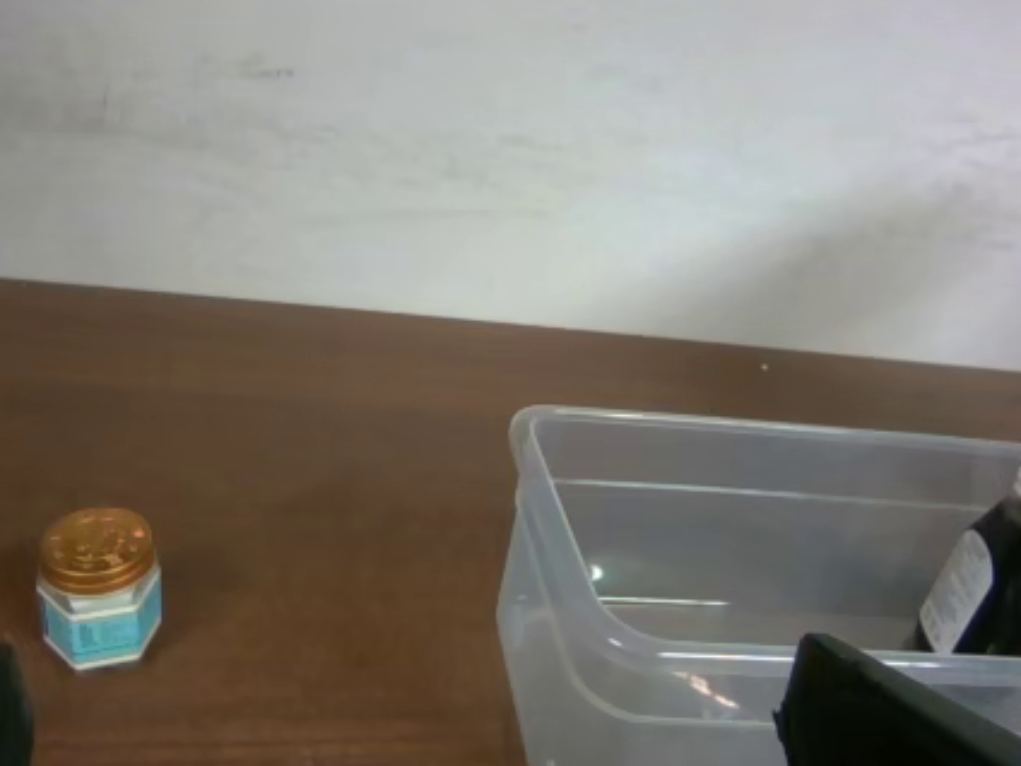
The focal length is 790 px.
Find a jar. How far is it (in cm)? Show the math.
Location: (99, 569)
Endpoints: (86, 509), (112, 664)
Apparent span = √((112 - 86)² + (664 - 509)²) = 157 px
True span ≈ 5.9 cm
Depth = focal length × true span / apparent span = 790 × 5.9 / 157 = 29.7 cm
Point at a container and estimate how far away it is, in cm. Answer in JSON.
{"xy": [718, 535], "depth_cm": 35.0}
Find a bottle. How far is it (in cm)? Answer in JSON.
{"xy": [1002, 593], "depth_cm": 31.6}
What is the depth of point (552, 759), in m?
0.26
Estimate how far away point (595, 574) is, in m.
0.35
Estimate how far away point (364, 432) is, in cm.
47.5
